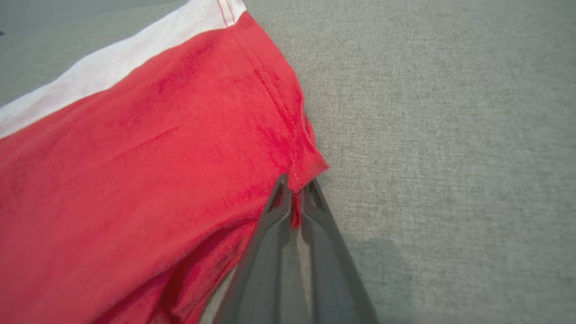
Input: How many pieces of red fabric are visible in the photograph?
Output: There is one piece of red fabric visible.
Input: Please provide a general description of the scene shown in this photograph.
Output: A red piece of fabric with a white section along one side lies on a plain grey surface. The dark fingers of a gripper extend from the bottom of the view and meet at the edge of the fabric, near the centre of the image.
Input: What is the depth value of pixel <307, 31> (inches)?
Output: about 6.1 inches
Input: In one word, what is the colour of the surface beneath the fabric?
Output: Grey
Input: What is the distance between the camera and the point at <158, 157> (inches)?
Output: about 4.7 inches
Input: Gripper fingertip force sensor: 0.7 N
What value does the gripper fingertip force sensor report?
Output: It reports 0.7 N.
